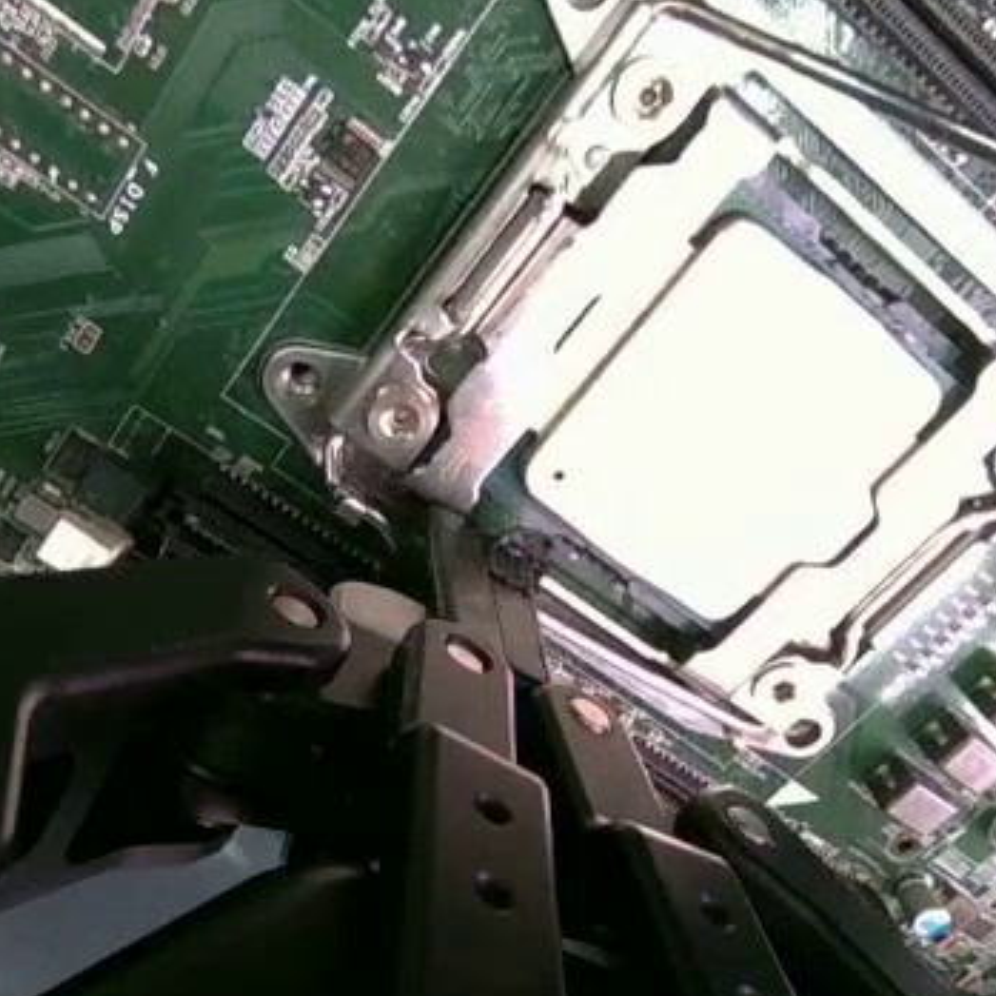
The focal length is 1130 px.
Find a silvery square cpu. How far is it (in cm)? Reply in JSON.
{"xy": [754, 398], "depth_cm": 14.0}
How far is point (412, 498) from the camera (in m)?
0.15
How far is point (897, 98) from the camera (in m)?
0.13
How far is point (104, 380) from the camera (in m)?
0.15
